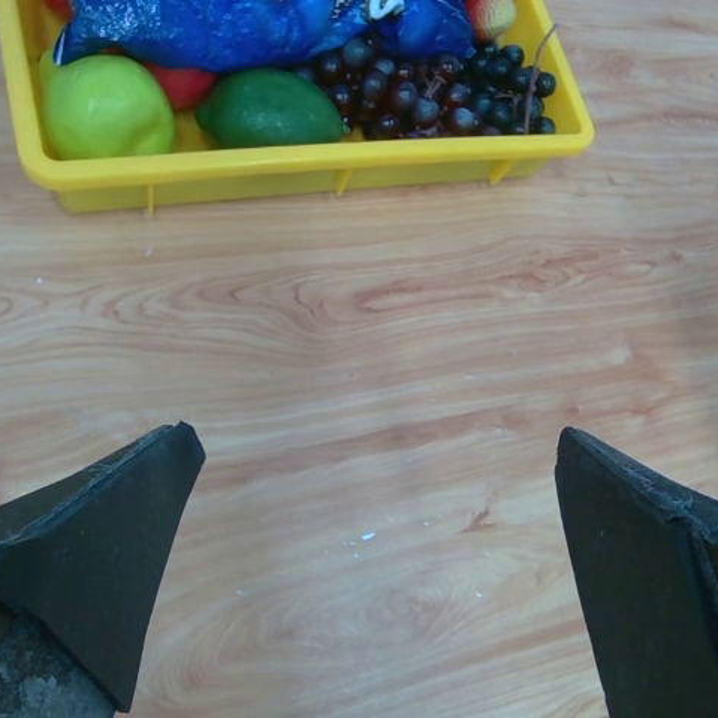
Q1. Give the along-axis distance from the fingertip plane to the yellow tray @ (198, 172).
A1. 228 mm along the approach axis.

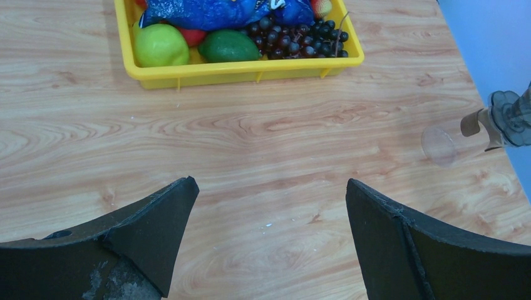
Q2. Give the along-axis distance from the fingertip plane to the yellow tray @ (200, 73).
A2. 229 mm along the approach axis.

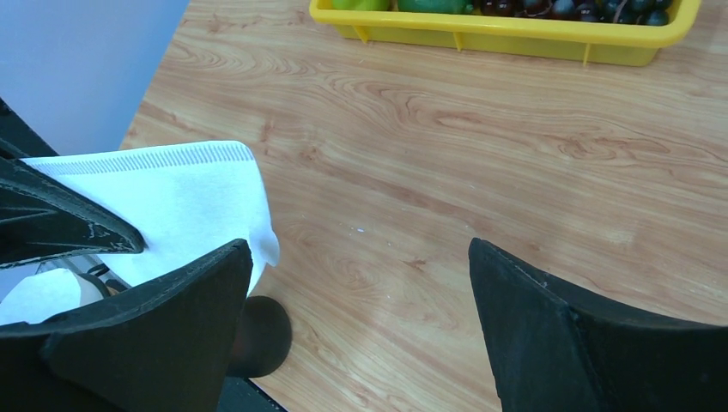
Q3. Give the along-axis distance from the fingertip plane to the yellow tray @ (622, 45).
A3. 203 mm along the approach axis.

